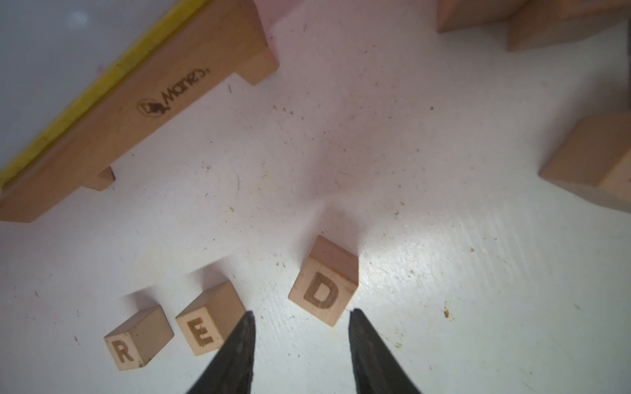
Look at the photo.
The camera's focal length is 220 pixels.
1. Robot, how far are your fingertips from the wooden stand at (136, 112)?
4.6 inches
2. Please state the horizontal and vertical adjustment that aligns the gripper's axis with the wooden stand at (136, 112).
left by 3.1 inches, up by 2.9 inches
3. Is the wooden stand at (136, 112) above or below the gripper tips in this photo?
above
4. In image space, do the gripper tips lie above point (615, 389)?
yes
